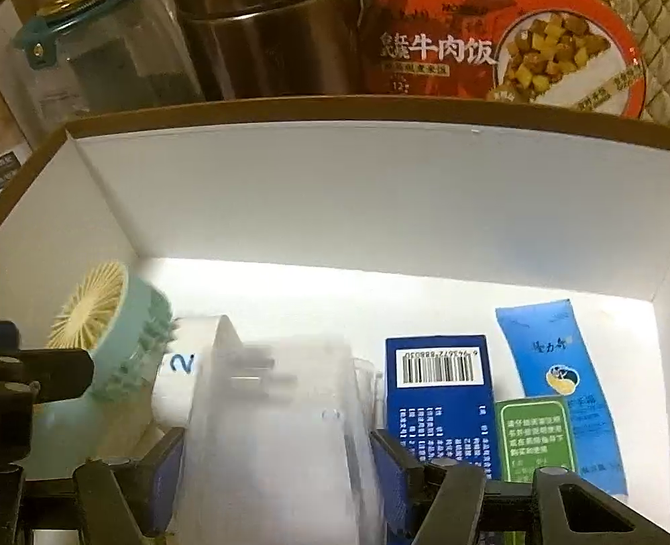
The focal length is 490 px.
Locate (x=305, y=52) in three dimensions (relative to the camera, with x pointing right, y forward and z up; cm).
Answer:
(-1.5, 28.0, 13.2)

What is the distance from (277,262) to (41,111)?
7.70 inches

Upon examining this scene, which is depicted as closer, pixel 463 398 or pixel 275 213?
pixel 463 398

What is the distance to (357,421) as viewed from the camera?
138 millimetres

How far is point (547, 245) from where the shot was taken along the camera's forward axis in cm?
24.4

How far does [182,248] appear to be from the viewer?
311 mm

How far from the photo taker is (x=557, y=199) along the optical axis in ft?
0.721

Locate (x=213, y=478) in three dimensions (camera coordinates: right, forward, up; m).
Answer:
(-0.033, 0.127, -0.057)

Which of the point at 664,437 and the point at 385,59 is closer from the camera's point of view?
the point at 664,437

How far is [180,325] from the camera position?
227 millimetres

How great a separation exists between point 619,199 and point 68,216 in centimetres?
28.9

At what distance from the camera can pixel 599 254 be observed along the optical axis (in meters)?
0.238

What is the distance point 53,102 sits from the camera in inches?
11.12

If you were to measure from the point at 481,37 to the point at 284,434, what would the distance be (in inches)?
11.56

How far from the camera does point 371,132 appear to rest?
0.217m

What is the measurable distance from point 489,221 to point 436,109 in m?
0.066

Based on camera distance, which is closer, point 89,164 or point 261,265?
point 89,164
